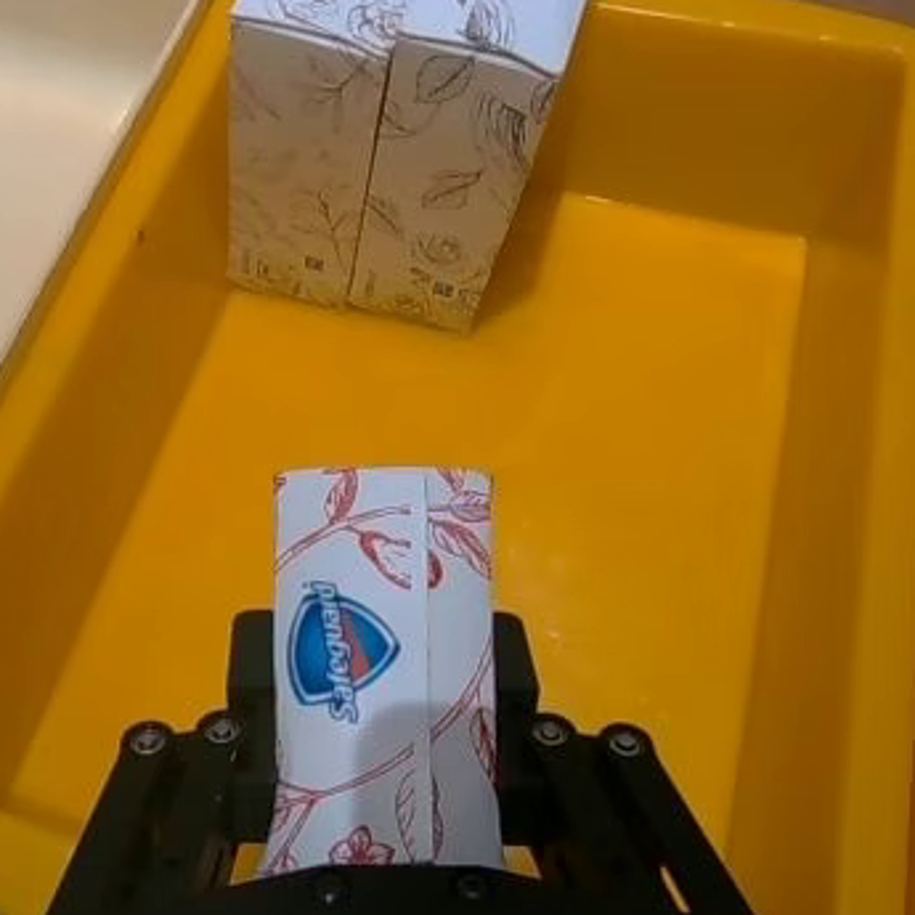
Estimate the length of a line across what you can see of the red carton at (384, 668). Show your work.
Actual span: about 3.2 cm
Opposite edges: (273, 672), (491, 665)
Span in the image = sqrt((491 - 273)^2 + (672 - 665)^2) = 218 px
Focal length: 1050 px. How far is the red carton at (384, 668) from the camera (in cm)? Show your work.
Distance = focal length * actual span / span in the image = 1050 * 3.2 / 218 = 15.4 cm
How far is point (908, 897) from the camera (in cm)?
16.3
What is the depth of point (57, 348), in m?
0.22
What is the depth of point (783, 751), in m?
0.21
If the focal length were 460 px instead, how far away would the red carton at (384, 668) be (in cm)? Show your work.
Distance = focal length * actual span / span in the image = 460 * 3.2 / 218 = 6.8 cm
